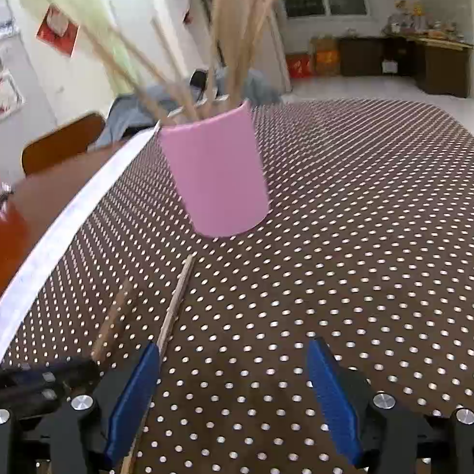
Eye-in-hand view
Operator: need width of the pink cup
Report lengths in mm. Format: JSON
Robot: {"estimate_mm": 75}
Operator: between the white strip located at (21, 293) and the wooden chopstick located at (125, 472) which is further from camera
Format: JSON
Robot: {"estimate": "white strip"}
